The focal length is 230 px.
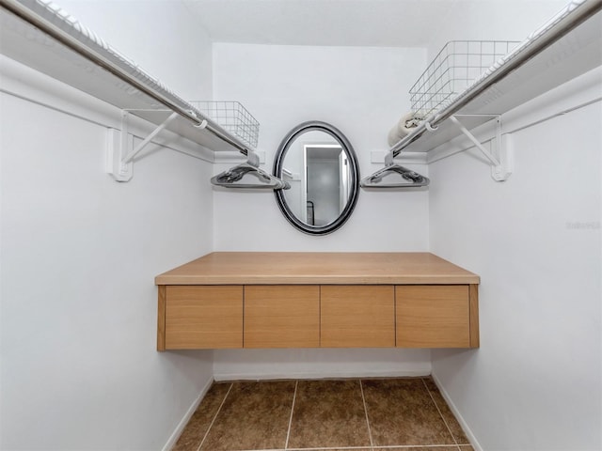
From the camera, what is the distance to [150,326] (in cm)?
106

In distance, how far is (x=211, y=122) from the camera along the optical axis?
1.03m

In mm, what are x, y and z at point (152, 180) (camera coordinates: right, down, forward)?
(-703, -212, 1082)

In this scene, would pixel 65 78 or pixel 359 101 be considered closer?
pixel 65 78

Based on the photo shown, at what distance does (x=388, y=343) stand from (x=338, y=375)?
34.0 inches

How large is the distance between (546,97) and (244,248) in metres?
1.72

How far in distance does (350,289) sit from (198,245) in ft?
3.39

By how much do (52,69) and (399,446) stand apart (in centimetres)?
209

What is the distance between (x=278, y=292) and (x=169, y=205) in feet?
2.43

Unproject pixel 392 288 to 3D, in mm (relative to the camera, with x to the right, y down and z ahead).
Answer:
(447, 310, 1113)

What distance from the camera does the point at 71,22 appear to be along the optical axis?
1.55 feet

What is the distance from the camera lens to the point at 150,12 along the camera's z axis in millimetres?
1078

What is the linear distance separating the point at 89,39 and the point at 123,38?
582 mm

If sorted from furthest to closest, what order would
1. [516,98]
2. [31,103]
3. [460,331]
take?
[460,331], [516,98], [31,103]

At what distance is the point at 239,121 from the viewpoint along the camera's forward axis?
1.73 m

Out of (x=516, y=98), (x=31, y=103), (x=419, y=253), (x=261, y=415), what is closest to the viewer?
(x=31, y=103)

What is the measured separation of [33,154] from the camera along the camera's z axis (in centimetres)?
63

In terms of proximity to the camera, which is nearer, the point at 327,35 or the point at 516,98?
the point at 516,98

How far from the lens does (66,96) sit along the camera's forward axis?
708 millimetres

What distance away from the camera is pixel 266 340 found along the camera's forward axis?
1.10 meters

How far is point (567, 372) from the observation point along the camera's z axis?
72 centimetres

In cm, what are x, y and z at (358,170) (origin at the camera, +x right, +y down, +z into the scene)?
(44, -42, 174)

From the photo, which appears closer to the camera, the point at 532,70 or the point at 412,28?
the point at 532,70
